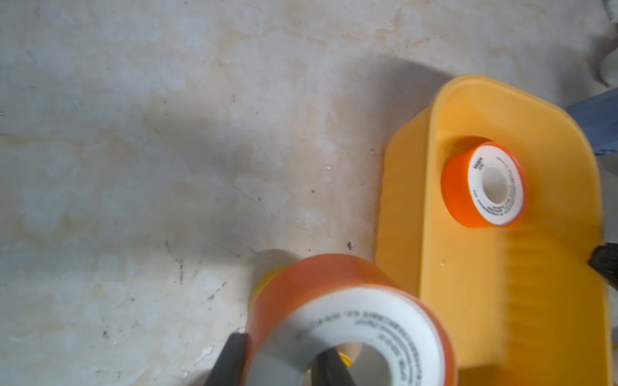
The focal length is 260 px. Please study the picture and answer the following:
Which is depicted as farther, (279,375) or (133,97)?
(133,97)

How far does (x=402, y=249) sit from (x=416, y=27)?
223 millimetres

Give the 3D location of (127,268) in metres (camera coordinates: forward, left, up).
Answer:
(0.154, 0.118, -0.046)

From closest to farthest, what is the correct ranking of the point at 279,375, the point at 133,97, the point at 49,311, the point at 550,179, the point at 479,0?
1. the point at 279,375
2. the point at 49,311
3. the point at 133,97
4. the point at 550,179
5. the point at 479,0

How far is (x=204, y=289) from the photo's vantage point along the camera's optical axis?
6.63 inches

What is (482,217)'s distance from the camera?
22.0cm

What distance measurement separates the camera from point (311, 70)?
22.5 centimetres

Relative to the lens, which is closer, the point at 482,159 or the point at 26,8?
the point at 26,8

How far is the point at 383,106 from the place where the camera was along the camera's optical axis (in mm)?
245

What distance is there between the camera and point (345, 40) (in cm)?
24.2

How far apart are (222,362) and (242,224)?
116 mm

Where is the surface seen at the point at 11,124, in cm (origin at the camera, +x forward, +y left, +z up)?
(14.4, 18.7, 4.1)

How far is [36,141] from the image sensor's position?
14.7cm

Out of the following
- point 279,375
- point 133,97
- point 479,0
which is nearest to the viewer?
point 279,375

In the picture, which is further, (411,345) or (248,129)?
(248,129)

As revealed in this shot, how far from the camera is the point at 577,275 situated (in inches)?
8.06

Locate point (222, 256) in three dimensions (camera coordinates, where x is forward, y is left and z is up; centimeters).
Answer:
(17.6, 6.2, -4.2)

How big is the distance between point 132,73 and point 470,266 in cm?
30.8

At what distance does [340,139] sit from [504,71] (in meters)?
0.230

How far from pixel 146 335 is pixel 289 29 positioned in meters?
0.245

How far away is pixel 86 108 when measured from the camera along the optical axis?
160 mm

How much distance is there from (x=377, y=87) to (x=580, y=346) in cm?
23.1

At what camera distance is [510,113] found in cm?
21.5
